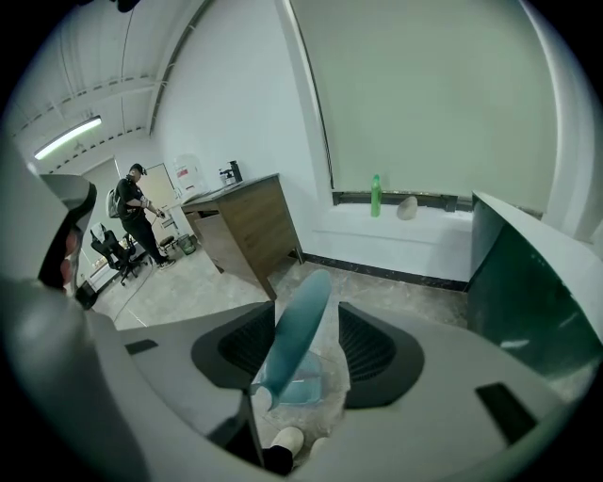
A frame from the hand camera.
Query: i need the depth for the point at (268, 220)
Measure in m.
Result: 0.920
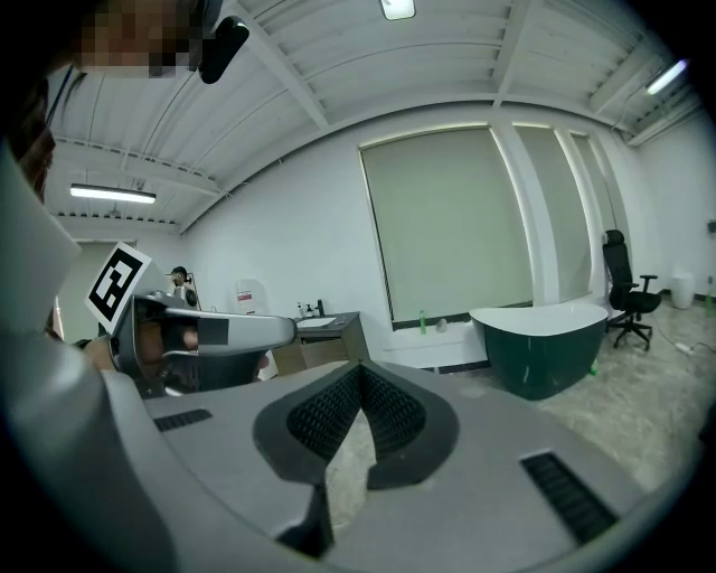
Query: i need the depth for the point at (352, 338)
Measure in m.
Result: 1.430
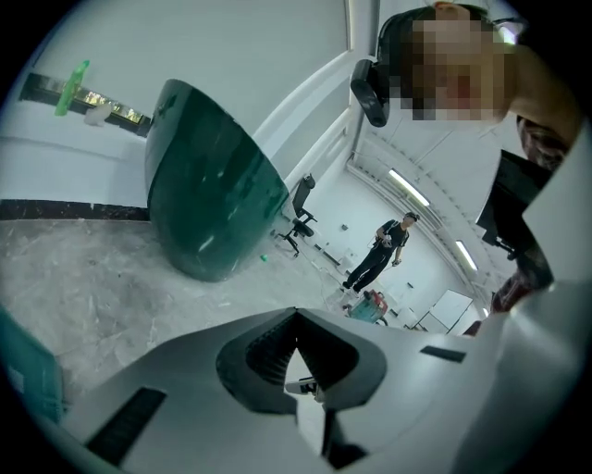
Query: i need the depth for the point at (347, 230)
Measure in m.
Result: 4.033
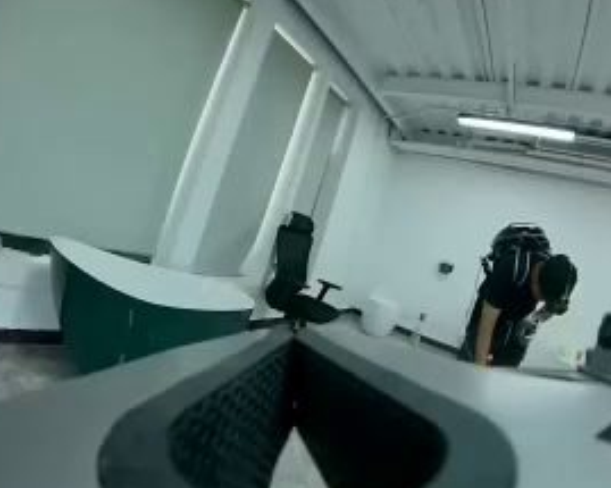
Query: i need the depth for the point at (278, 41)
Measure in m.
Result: 2.553
